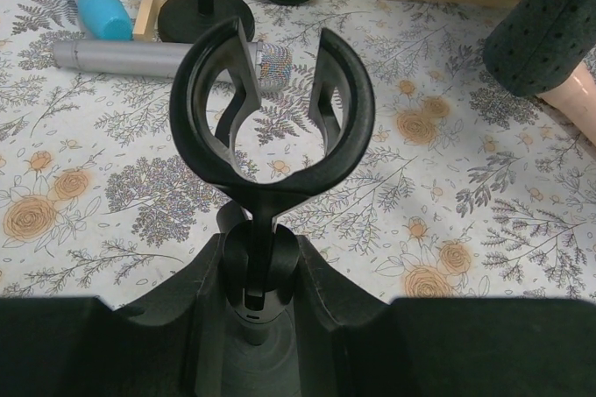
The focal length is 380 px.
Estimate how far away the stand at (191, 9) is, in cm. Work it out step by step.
True size ≈ 10.1 cm
Edge pixels: (160, 11), (248, 7)
Apparent size = √((248 - 160)² + (11 - 7)²) = 88 px
Depth = focal length · true size / apparent size = 380 · 10.1 / 88 = 43.6 cm
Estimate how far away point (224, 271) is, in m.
0.117
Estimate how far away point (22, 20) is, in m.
0.414
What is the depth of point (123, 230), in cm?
30.3
